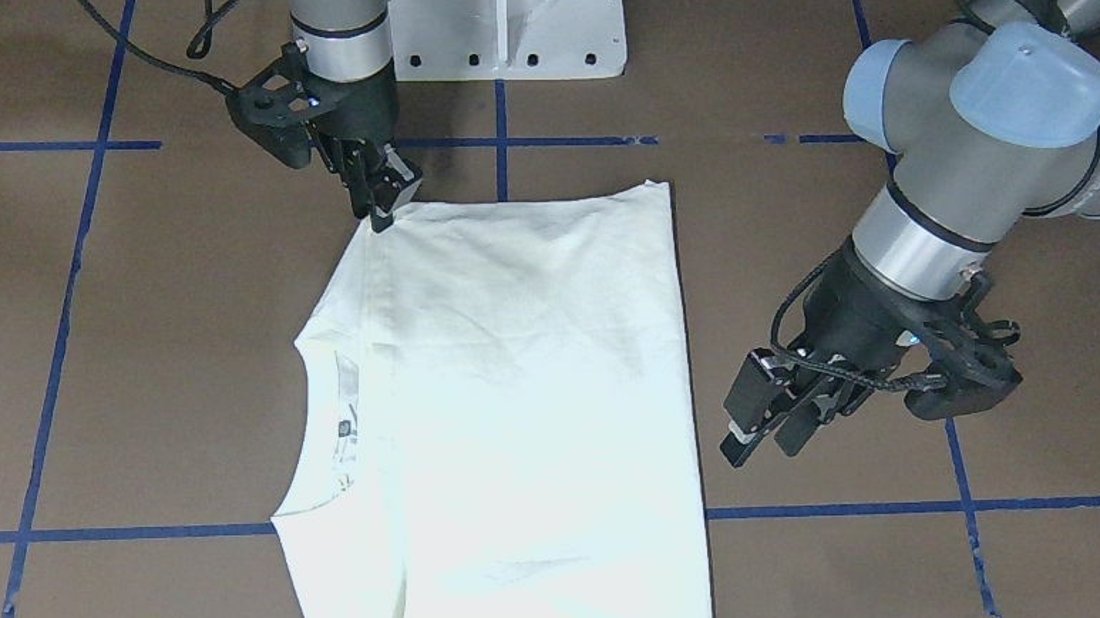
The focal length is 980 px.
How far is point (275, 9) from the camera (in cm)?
106.0
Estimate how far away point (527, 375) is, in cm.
88.0
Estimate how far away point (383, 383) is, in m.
0.873
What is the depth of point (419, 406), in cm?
87.2
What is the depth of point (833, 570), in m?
0.828
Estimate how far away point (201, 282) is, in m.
0.918
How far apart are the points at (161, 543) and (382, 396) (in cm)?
21.7
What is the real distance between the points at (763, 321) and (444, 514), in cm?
34.7
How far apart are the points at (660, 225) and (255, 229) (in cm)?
39.1
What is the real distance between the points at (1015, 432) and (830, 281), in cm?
37.0
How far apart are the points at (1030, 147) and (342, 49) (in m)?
0.497
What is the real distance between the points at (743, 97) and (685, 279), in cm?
23.8
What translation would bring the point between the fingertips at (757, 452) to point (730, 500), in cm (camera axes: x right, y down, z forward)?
-0.1, 4.9, 12.0
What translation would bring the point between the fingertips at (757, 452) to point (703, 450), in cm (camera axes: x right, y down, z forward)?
-2.3, 0.7, 13.4
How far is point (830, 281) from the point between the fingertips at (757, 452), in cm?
16.1
